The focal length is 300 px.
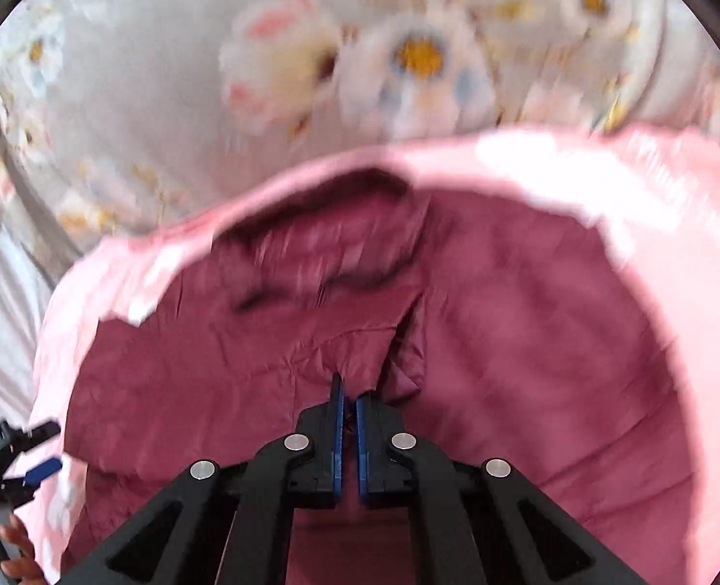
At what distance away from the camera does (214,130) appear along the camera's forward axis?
0.363m

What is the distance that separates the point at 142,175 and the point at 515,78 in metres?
0.624

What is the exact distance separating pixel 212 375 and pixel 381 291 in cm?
15.4

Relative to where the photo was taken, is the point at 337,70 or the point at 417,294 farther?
the point at 337,70

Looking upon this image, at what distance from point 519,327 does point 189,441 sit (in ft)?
0.764

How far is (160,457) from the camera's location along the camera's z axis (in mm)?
165

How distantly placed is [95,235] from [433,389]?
2.498 feet

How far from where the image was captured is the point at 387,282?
0.742 ft

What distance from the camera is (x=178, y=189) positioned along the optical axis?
17.80 inches

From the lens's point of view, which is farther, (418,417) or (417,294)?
(417,294)

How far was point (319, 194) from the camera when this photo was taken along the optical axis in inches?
11.77

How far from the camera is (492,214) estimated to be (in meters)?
0.235

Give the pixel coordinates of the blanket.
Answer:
(642,185)

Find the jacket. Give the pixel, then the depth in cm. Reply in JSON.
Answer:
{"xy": [520, 346], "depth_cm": 15.5}

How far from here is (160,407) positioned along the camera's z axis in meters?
0.208

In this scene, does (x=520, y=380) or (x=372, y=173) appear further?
(x=372, y=173)

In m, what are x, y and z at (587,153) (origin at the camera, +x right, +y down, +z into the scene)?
(0.331, -0.207, 0.315)

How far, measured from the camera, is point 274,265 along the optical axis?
29.3cm

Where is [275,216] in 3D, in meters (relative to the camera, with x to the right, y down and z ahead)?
(-0.091, -0.083, 0.315)
